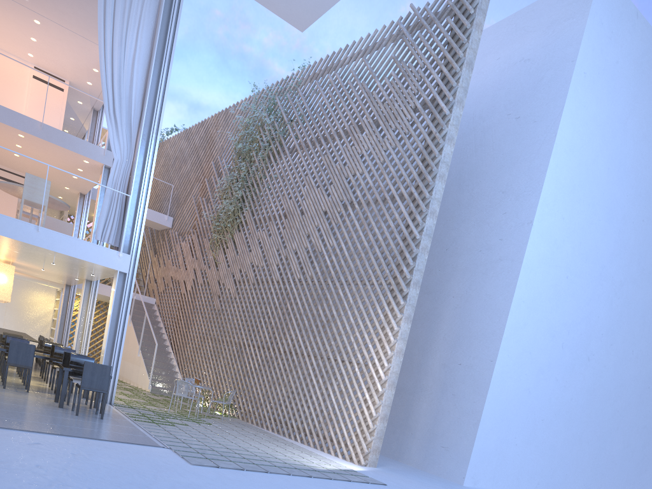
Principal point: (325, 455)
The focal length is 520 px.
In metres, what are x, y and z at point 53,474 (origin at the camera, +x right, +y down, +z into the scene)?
(-1.20, 0.09, 2.30)

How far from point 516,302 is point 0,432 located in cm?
426

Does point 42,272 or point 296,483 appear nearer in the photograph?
point 296,483

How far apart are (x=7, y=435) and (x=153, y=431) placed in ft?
4.05

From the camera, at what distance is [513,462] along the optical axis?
5.39 meters

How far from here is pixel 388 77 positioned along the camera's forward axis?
5001 millimetres

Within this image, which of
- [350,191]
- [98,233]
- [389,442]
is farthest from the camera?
[389,442]

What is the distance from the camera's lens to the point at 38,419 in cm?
342

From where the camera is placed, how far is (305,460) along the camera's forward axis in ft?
14.2

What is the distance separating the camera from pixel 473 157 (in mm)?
5421

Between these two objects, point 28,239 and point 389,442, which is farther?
point 389,442

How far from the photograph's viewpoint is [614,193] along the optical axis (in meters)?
5.25

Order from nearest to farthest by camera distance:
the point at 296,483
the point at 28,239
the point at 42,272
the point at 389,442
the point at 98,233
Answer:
the point at 296,483 → the point at 28,239 → the point at 98,233 → the point at 389,442 → the point at 42,272

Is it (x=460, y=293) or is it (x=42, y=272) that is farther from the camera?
(x=42, y=272)

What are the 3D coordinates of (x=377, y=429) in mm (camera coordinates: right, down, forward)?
(475, -235, 4791)

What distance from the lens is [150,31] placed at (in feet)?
15.1

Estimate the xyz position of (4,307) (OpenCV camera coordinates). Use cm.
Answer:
(-557, -255, 907)

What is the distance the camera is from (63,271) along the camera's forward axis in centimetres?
601

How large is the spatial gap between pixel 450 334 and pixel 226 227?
3562mm

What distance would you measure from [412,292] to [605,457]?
3.44m

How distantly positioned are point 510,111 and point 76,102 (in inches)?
240

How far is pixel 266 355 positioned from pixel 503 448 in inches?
113

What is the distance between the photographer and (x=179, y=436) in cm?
405
